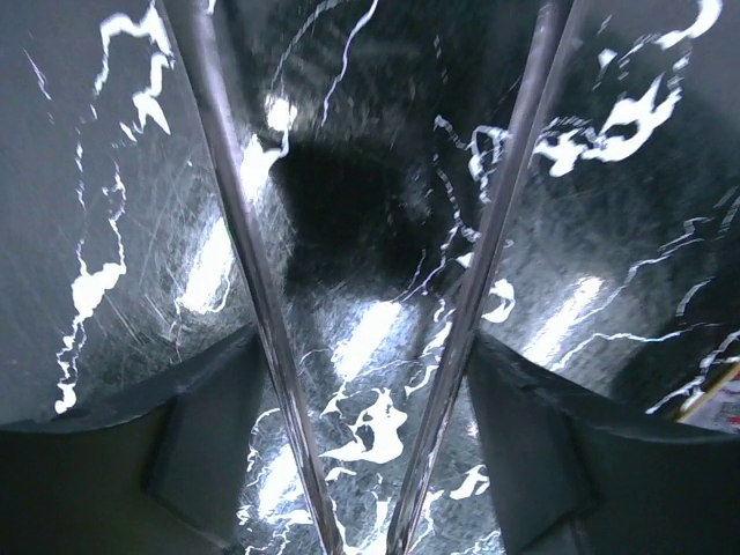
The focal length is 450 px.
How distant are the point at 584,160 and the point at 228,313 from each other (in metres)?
0.136

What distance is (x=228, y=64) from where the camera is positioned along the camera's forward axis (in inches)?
5.36

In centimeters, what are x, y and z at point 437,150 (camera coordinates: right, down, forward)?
(2.1, -4.2, 14.6)

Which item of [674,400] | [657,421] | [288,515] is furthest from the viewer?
[288,515]

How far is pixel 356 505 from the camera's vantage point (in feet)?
0.683

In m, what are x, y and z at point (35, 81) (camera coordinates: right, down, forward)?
(-0.104, -0.062, 0.138)

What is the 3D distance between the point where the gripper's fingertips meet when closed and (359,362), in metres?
0.031

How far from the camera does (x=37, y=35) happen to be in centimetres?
13.3

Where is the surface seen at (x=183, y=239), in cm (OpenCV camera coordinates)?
(-6.6, -1.5, 15.8)

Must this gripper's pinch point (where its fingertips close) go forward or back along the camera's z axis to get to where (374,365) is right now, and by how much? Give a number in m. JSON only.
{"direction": "forward", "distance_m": 0.029}

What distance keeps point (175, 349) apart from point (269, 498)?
8.5 cm

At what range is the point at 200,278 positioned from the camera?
0.164 meters

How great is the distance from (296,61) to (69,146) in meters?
0.079

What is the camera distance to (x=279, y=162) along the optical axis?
147 mm

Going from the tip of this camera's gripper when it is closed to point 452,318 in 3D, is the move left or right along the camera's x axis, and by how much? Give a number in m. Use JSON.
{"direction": "right", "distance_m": 0.032}

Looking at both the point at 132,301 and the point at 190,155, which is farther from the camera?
the point at 132,301

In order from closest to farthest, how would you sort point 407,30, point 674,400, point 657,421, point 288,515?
point 657,421
point 407,30
point 674,400
point 288,515

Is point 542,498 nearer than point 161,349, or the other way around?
point 542,498

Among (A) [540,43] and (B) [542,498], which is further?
(A) [540,43]

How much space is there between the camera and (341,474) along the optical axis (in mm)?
201

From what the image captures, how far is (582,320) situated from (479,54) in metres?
0.102

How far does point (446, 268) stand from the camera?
0.162m

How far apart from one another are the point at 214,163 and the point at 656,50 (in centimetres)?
14.1

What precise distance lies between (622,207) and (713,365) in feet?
0.268

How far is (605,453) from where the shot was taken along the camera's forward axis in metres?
0.064

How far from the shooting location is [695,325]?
171 mm

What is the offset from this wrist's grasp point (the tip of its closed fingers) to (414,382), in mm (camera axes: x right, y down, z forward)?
(19, 21, 32)
